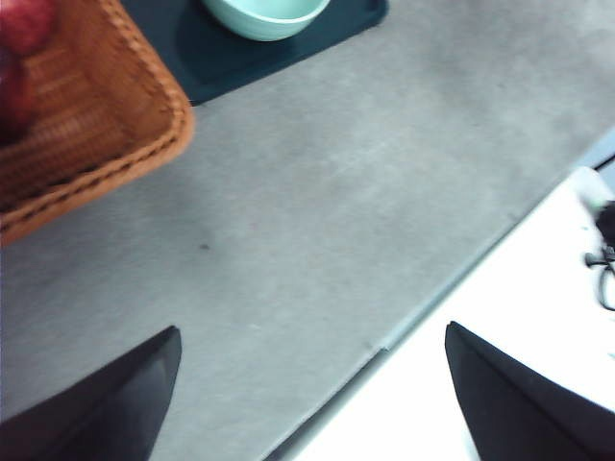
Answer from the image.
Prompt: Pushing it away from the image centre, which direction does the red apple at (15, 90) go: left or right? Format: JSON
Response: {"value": "left"}

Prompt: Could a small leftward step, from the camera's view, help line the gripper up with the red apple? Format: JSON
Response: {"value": "yes"}

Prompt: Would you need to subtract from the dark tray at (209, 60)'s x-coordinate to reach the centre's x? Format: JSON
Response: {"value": "no"}

